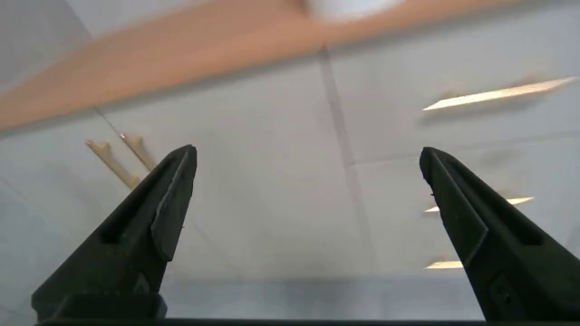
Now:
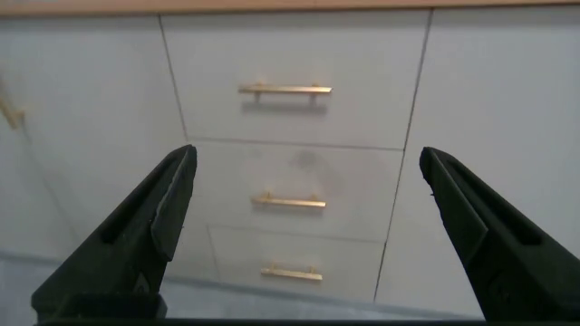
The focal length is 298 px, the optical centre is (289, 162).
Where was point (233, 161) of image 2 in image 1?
[403, 175]
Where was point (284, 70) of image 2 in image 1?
[485, 72]
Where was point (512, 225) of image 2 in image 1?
on the gripper
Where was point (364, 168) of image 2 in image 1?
[572, 153]
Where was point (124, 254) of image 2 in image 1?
on the gripper
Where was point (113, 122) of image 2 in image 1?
[269, 164]
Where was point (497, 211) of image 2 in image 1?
on the gripper
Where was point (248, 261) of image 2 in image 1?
[406, 257]
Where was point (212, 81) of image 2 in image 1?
[389, 103]
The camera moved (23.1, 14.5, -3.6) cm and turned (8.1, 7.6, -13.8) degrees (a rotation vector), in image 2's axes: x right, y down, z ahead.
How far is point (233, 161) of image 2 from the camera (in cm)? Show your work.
Same point in image 1: (403, 175)
Lens distortion: small
Corrected for the turn = (403, 175) rotated by (-8.1, -7.6, 13.8) degrees = (351, 238)
Parallax in x = 351 − 233 = 118 px
Pixels from centre = 351 − 289 = 62 px
Depth = (focal length × move right − pixels from centre × move ahead) ÷ parallax = (298 × 23.1 − 62 × (-3.6)) ÷ 118 = (6883.8 − (-223.2)) ÷ 118 = 7107 ÷ 118 = 60.2 cm
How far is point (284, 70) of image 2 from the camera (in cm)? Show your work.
Same point in image 1: (485, 72)
Lens distortion: small
Corrected for the turn = (485, 72) rotated by (-8.1, -7.6, 13.8) degrees = (439, 161)
Parallax in x = 439 − 284 = 155 px
Pixels from centre = 439 − 289 = 150 px
Depth = (focal length × move right − pixels from centre × move ahead) ÷ parallax = (298 × 23.1 − 150 × (-3.6)) ÷ 155 = (6883.8 − (-540)) ÷ 155 = 7423.8 ÷ 155 = 47.9 cm
